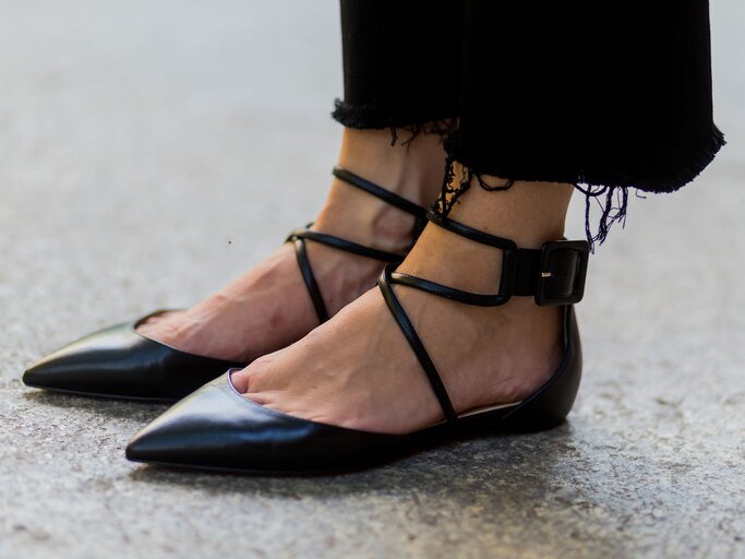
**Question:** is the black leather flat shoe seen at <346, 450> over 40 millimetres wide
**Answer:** yes

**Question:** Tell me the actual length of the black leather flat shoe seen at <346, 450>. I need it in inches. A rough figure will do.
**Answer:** 10 inches

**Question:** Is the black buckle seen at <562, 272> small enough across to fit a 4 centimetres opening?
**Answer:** yes

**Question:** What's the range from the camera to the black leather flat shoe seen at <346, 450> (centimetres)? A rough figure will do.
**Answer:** 76 centimetres

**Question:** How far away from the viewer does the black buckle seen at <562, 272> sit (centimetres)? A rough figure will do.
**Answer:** 81 centimetres

